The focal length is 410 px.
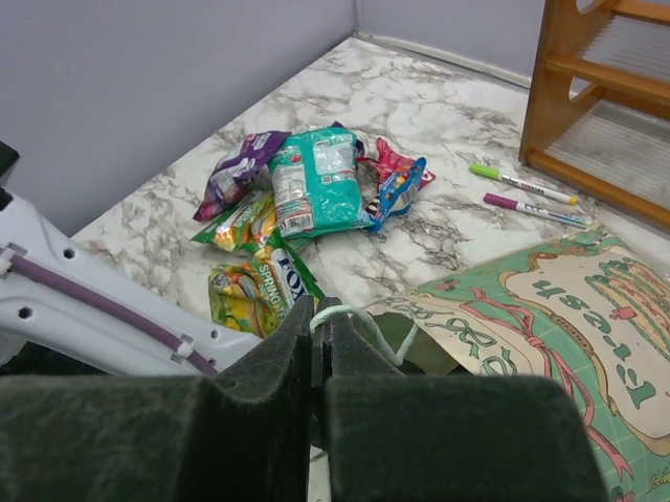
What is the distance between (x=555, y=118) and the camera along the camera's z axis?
531 millimetres

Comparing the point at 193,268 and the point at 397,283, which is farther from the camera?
the point at 193,268

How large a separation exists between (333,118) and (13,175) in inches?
20.06

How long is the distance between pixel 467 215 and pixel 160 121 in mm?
549

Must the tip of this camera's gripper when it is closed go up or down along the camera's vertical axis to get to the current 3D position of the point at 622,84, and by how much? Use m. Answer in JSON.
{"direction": "up", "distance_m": 0.180}

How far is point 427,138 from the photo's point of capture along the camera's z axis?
635 mm

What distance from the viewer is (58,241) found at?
20.7cm

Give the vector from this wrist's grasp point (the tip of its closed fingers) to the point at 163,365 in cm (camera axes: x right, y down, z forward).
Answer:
(-9.1, 4.5, 8.2)

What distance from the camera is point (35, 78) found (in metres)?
0.575

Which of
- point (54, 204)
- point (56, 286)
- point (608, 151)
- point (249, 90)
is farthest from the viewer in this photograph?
point (249, 90)

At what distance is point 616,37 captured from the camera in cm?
46.3

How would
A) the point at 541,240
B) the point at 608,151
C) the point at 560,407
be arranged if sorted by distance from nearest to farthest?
the point at 560,407 < the point at 541,240 < the point at 608,151

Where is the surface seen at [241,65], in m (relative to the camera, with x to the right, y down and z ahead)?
(-0.179, -0.352, 0.768)

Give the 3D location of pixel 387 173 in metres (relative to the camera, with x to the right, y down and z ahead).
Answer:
(0.070, -0.110, 0.569)

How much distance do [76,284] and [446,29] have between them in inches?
29.33

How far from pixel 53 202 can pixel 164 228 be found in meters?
0.207

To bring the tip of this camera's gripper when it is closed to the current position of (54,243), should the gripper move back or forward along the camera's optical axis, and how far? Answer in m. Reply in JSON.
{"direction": "forward", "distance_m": 0.056}

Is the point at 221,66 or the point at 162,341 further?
the point at 221,66

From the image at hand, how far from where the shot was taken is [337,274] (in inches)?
20.72

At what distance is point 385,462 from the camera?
0.100 feet

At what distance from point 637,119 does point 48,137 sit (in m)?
0.859

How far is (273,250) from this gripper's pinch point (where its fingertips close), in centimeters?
32.0

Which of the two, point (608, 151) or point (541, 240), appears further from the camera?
point (608, 151)

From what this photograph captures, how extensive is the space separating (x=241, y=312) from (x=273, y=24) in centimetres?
58.1

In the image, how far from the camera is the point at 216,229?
574 mm

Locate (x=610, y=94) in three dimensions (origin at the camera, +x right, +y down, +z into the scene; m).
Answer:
(0.388, -0.225, 0.577)

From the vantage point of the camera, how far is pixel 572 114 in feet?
1.832
